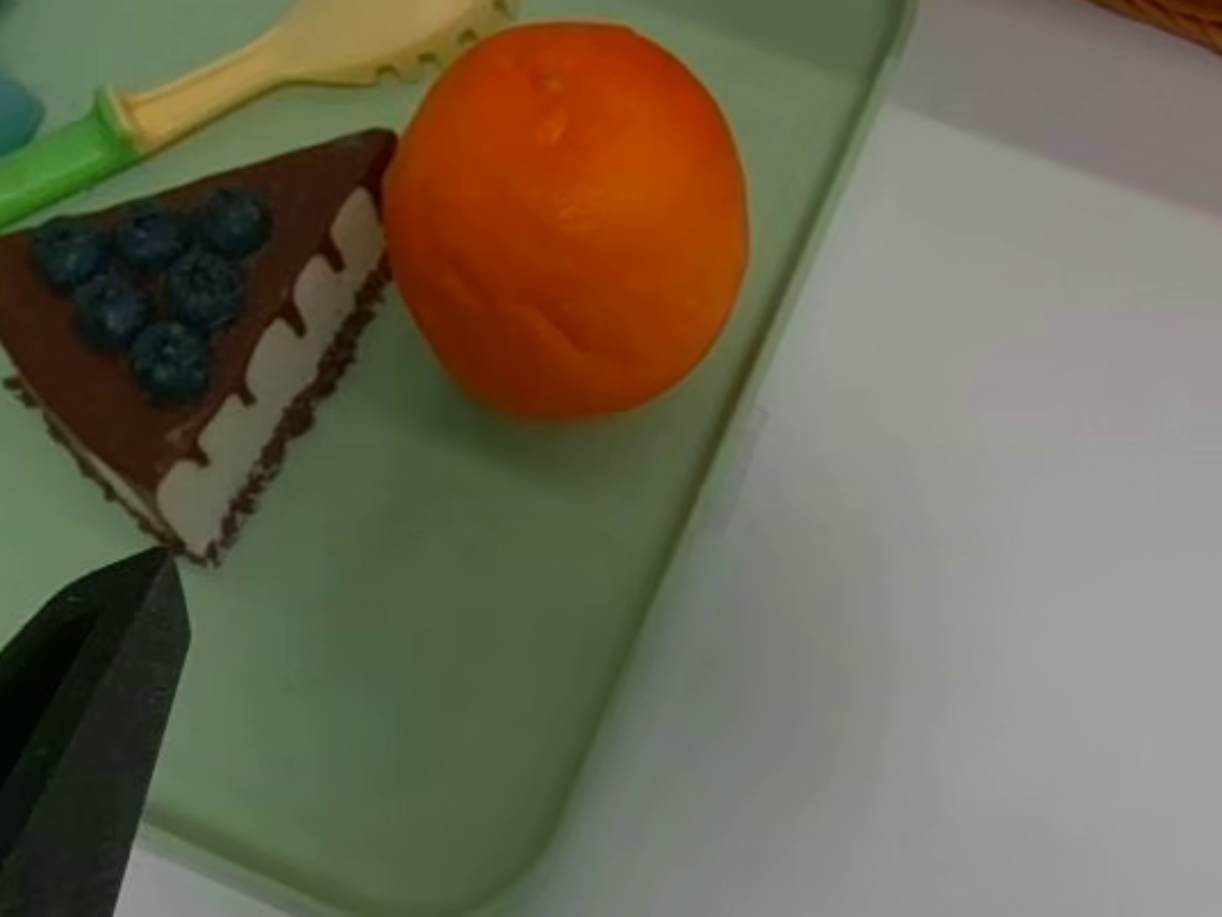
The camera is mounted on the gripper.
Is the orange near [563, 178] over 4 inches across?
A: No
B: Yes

A

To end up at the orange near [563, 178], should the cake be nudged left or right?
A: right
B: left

A

